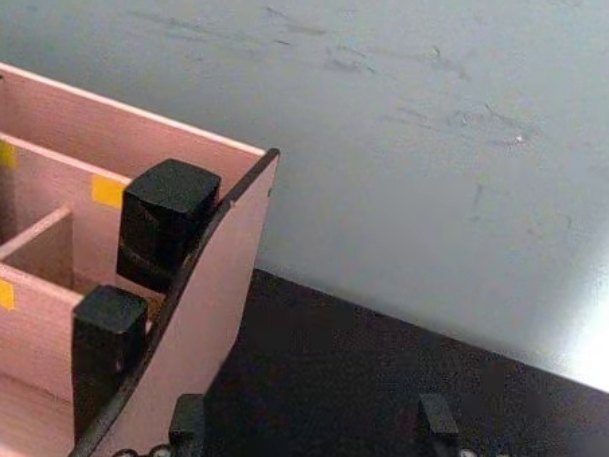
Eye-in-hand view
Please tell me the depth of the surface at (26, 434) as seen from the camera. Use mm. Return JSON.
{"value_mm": 209}
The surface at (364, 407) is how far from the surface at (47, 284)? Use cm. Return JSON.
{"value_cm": 20.4}
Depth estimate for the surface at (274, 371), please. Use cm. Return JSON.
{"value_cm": 33.0}
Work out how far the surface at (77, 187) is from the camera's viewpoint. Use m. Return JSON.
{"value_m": 0.246}
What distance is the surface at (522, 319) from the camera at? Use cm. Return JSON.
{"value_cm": 39.9}
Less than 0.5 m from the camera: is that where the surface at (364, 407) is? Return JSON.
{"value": true}
